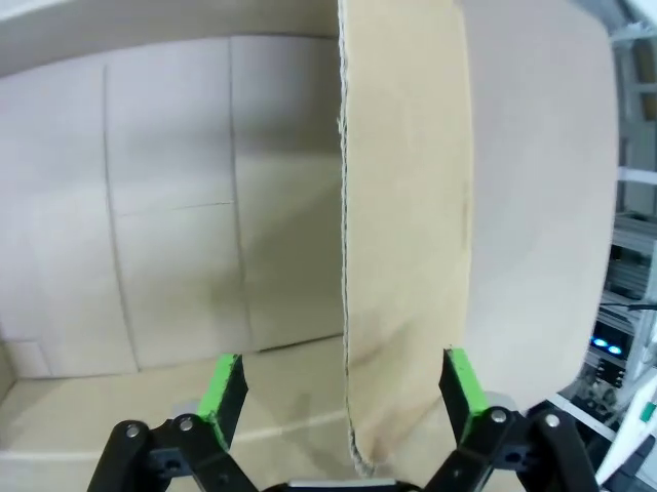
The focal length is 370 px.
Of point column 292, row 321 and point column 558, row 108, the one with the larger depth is point column 558, row 108.
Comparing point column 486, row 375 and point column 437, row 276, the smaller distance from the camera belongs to point column 437, row 276.
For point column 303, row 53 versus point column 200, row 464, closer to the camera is point column 200, row 464.
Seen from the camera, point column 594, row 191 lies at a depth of 0.414 m.
